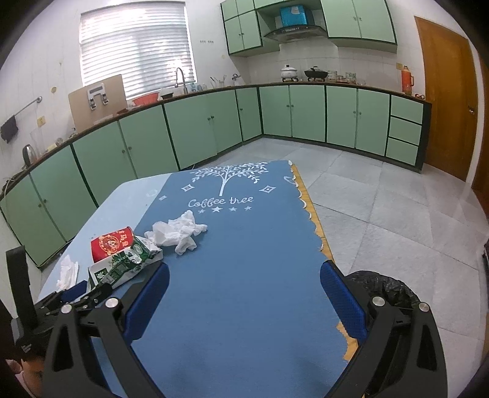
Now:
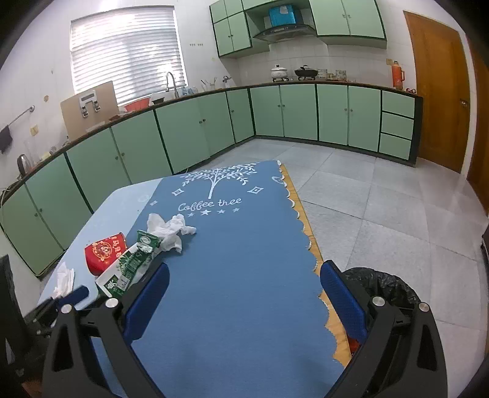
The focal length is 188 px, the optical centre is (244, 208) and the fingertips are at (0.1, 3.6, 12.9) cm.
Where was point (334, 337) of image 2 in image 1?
[345, 339]
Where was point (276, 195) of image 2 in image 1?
[287, 195]
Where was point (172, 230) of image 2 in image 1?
[181, 227]
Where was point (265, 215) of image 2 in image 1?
[277, 215]
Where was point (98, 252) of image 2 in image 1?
[104, 246]
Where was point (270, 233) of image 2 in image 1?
[282, 233]
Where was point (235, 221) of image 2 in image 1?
[246, 219]
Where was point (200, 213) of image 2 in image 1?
[211, 210]
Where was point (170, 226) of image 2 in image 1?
[180, 222]
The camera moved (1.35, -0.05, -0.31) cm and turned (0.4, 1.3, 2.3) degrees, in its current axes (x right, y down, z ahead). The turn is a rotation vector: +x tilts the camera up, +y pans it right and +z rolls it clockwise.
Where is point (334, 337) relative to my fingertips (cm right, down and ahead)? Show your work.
In image 1: (345, 339)
Lens distortion: too large to triangulate
Depth ≈ 14.1 cm
Right of the camera ≈ 9.2 cm
Down from the camera ≈ 13.0 cm
From the fingertips = (right, down, depth) − fingertips = (9.2, 13.0, 14.1) − (0.1, 3.6, 12.9) = (9.1, 9.4, 1.2) cm
Would closing now pinch that exact spot? no
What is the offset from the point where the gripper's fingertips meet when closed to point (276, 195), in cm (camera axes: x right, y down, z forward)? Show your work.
In image 1: (287, 195)
Lens distortion: small
Corrected for the turn = (287, 195) rotated by (-0.4, -1.3, -2.3) degrees = (282, 195)
Disparity in x = 282 − 276 = 6 px, too small to triangulate
Depth ≈ 35.5 cm
Right of the camera = (x − centre x) × depth / focal length = (276 − 244) × 35.5 / 188 = 6.0 cm
Down from the camera = (y − centre y) × depth / focal length = (195 − 208) × 35.5 / 188 = -2.5 cm
From the fingertips = (right, down, depth) − fingertips = (6.0, -2.5, 35.5) − (0.1, 3.6, 12.9) = (5.9, -6.1, 22.6) cm
Would closing now pinch that exact spot? no
